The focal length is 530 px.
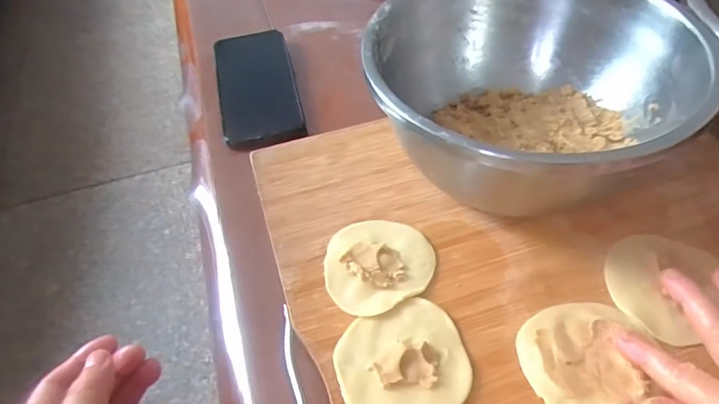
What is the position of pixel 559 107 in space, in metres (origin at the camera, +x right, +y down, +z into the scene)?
(0.170, -0.080, 0.450)

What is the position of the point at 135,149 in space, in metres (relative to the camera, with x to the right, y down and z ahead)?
(-0.486, -0.115, 1.149)

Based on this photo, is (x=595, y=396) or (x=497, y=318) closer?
(x=595, y=396)

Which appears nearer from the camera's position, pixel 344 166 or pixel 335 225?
pixel 335 225

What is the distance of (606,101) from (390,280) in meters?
0.249

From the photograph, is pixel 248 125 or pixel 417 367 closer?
pixel 417 367

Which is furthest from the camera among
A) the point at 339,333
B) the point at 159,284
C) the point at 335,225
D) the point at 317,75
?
the point at 159,284

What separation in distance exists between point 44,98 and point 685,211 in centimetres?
134.0

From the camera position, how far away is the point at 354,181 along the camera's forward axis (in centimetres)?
42.6

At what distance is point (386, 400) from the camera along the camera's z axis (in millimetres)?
307

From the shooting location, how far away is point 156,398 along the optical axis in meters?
0.797

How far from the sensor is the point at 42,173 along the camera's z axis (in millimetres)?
1094

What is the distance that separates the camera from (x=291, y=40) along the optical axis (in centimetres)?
58.3

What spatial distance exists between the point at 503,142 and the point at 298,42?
277 mm

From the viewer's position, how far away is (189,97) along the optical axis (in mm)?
562

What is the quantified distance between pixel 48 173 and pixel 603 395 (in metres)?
1.128

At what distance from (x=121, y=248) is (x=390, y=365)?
813mm

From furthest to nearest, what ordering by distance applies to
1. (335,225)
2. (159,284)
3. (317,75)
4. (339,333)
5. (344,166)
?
1. (159,284)
2. (317,75)
3. (344,166)
4. (335,225)
5. (339,333)

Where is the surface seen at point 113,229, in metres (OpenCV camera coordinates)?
(-0.476, 0.052, 1.024)

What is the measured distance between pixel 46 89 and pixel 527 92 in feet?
4.064

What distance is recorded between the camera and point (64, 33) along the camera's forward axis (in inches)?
58.78

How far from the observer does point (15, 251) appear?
100.4cm

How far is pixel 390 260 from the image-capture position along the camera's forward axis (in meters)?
0.366
